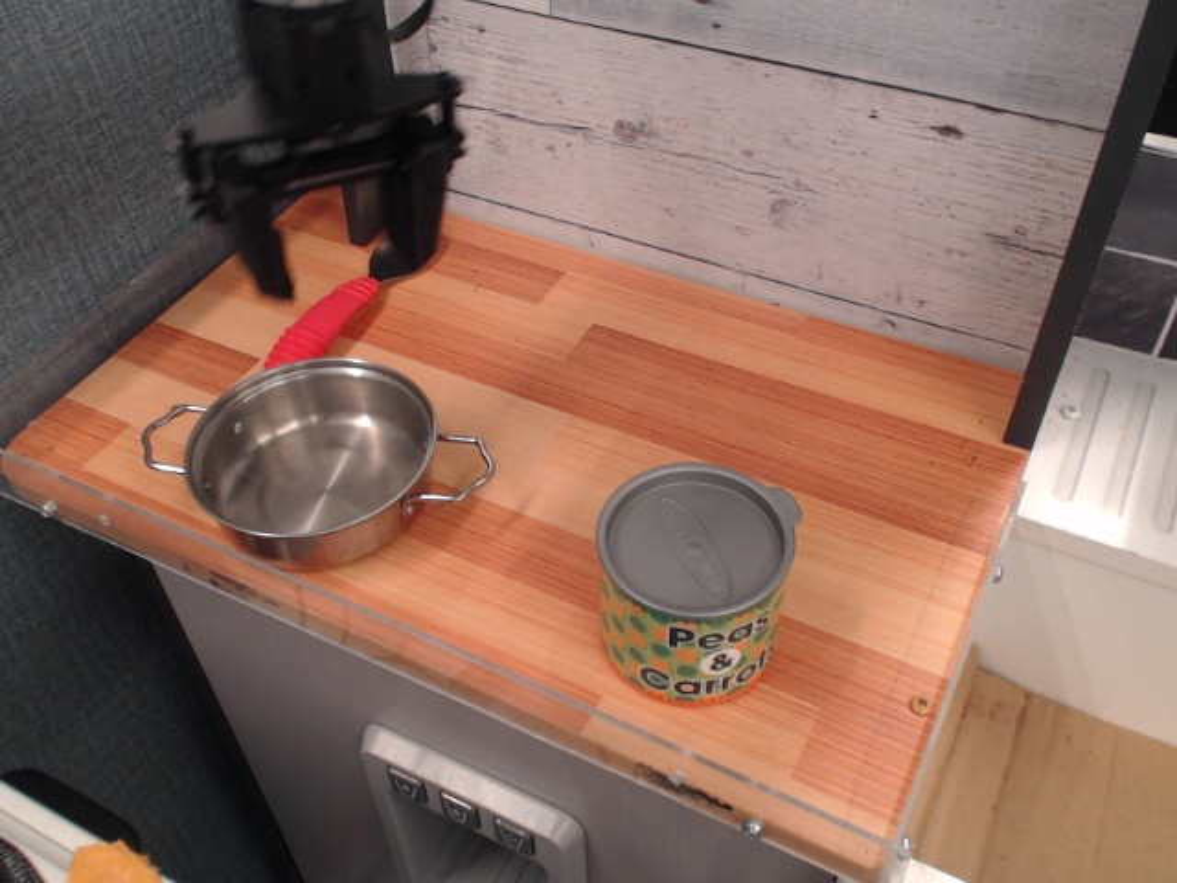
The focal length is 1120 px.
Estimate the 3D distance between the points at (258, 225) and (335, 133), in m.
0.041
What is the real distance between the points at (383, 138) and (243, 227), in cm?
6.2
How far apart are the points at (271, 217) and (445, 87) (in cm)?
7.8
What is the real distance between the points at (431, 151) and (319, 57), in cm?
5.5
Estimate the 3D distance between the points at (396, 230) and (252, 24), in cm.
9.6
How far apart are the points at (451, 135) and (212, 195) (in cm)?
8.9
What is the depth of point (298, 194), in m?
0.392
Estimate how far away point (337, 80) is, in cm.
36.6
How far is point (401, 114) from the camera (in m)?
0.403
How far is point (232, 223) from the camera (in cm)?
37.7
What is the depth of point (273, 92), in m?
0.375
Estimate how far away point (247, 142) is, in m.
0.366
